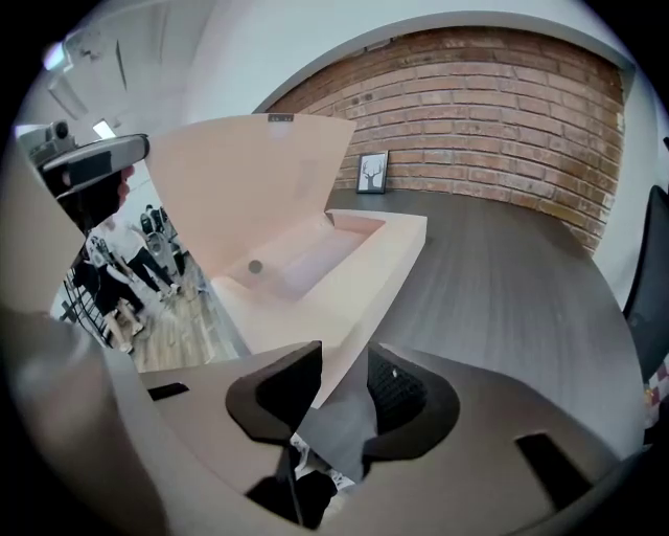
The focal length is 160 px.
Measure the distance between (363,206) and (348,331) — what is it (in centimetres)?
50.8

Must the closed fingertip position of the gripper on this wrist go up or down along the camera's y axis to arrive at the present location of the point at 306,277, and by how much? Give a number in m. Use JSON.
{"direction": "up", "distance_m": 0.035}

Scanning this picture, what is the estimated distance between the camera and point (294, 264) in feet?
0.983

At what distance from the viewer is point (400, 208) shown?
0.472 meters

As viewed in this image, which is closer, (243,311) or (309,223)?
(243,311)

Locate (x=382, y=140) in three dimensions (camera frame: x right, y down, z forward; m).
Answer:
(0.172, -0.558, 0.576)

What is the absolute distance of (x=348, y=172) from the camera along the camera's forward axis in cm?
77.1

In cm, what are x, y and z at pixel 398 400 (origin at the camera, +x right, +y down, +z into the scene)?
(3.0, 7.2, 6.8)

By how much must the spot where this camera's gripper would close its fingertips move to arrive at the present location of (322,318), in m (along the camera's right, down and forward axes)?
(-0.011, -0.009, 0.023)

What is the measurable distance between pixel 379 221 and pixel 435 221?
18.8cm

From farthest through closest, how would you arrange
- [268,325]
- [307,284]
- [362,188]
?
[362,188] → [307,284] → [268,325]

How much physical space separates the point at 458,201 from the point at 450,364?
595mm

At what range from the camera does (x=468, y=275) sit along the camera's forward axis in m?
0.201

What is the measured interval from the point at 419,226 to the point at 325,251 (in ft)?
0.595

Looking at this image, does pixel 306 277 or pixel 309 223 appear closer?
pixel 306 277

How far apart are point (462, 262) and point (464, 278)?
0.142 ft

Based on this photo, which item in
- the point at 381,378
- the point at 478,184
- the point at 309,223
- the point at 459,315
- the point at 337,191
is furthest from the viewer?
the point at 337,191

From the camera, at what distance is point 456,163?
0.458 m

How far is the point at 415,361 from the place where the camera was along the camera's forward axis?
0.242 ft

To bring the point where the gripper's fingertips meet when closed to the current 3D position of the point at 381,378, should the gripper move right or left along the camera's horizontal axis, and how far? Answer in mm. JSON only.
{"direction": "right", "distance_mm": 31}

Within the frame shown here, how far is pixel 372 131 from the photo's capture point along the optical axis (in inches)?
22.45

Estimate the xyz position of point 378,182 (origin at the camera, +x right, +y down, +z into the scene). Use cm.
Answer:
(16.0, -37.7, 64.6)

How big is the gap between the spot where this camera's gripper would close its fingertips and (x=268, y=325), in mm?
68

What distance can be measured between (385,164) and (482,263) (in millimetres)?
595

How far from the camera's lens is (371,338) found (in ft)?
0.536

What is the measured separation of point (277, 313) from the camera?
0.143 metres

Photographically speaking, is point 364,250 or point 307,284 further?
point 307,284
